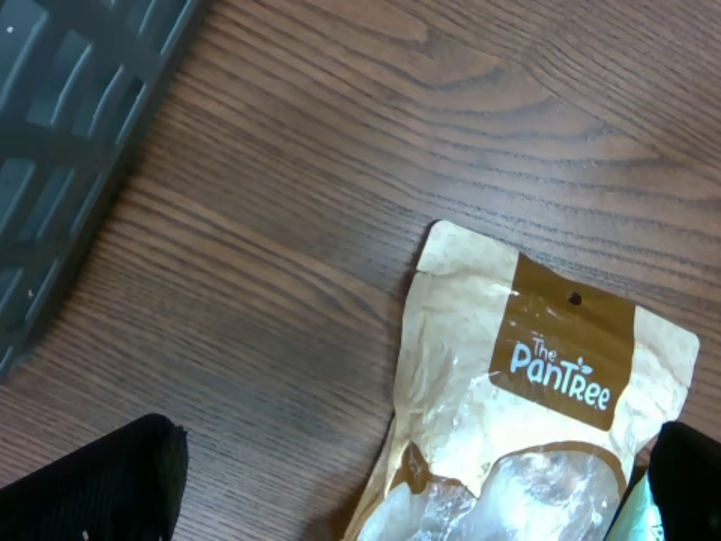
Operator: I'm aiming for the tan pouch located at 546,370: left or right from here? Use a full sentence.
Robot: From the hand's current position, the tan pouch located at 546,370 is to the right.
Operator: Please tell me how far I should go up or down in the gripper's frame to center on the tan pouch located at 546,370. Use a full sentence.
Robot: The gripper's vertical error to the tan pouch located at 546,370, expressed in its own frame, is 62 millimeters down.
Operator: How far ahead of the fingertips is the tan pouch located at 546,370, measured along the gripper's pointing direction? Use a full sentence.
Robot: Along the tool axis, the tan pouch located at 546,370 sits beyond the tool tip by 104 millimeters.
